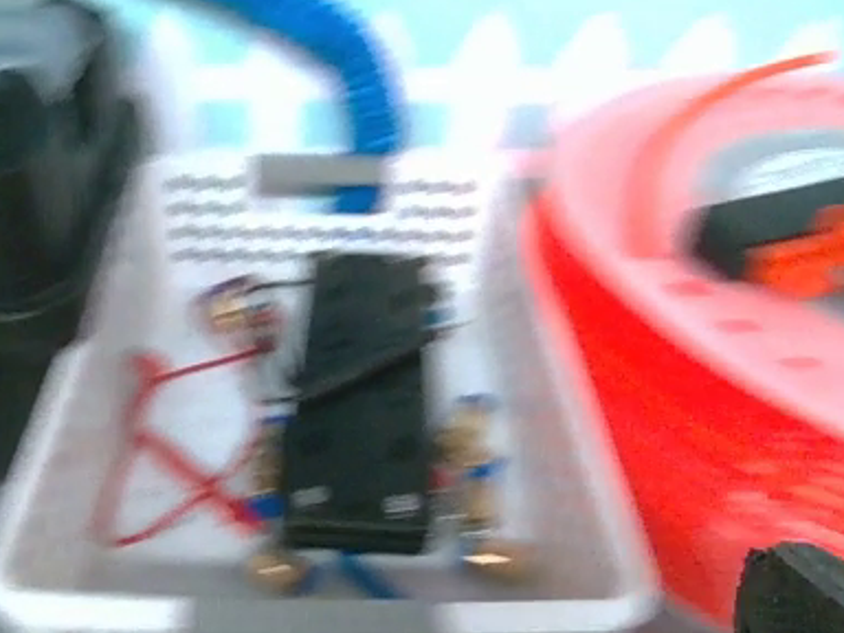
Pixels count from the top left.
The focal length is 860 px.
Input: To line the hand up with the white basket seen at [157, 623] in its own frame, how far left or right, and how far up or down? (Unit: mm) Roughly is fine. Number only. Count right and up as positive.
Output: -45, -125
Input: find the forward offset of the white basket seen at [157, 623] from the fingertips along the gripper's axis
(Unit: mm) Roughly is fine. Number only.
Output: 112
